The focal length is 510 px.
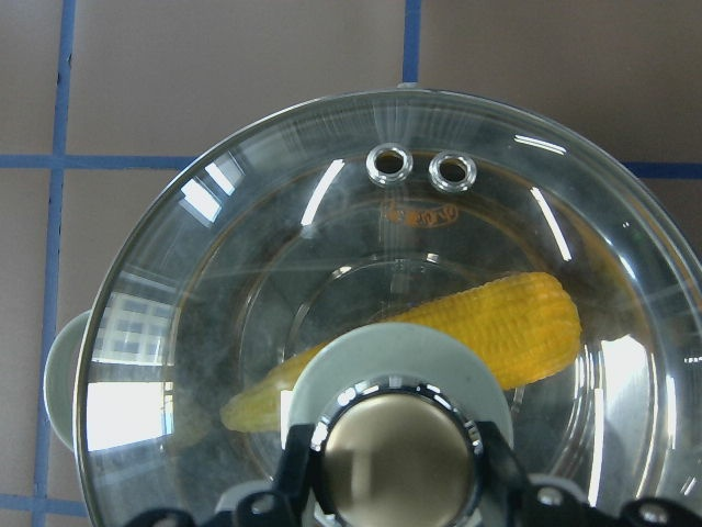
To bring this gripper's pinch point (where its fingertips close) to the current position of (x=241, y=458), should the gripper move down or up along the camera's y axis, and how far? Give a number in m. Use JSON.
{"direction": "down", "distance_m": 0.027}

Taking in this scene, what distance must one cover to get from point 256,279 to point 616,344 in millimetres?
158

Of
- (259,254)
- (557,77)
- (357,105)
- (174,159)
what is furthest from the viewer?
(174,159)

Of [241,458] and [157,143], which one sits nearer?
[241,458]

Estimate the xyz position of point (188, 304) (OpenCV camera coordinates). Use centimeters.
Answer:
(-7.2, 1.9, 21.6)

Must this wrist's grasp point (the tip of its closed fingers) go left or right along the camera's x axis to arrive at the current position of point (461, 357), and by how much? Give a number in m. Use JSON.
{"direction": "right", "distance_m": 0.022}

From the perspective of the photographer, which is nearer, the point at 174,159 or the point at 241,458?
the point at 241,458

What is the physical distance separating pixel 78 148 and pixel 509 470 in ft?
1.158

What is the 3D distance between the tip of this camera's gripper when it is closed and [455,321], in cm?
8.5

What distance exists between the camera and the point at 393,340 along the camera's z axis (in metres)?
0.163

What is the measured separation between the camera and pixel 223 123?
345 millimetres

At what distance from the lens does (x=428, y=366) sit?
0.159 meters

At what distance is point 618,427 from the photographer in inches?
8.29

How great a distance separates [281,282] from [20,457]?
0.866 feet

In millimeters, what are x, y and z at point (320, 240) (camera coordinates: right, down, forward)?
(-17, -9, 232)

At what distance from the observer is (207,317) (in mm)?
221

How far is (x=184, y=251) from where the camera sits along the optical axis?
0.211m

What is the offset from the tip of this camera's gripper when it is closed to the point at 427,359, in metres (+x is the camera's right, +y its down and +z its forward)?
(0.011, -0.029, 0.001)

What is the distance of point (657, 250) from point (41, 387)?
381mm

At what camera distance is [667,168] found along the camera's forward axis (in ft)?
1.028

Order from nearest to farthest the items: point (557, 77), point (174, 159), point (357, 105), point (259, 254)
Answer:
point (357, 105) → point (259, 254) → point (557, 77) → point (174, 159)

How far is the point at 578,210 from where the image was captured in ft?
0.680

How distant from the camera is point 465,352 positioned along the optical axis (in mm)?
162

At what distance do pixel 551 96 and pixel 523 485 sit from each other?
0.273 metres

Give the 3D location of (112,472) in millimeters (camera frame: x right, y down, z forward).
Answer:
(-96, 84, 199)

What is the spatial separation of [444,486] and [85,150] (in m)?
0.337

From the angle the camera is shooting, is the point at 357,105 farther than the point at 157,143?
No
